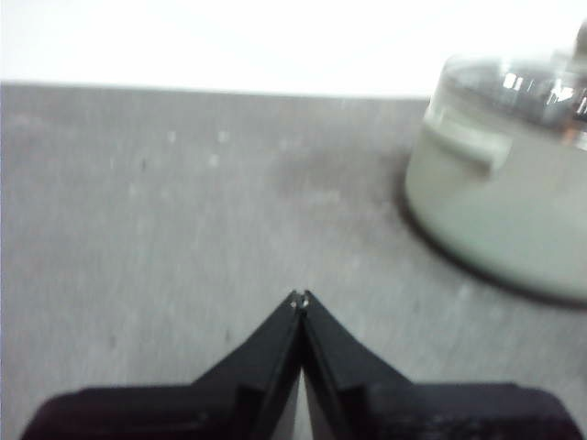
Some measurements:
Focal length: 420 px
the pot seen at column 500, row 196 left or right of hand	Right.
the pot seen at column 500, row 196 ahead of fingertips along the gripper's axis	7.2 inches.
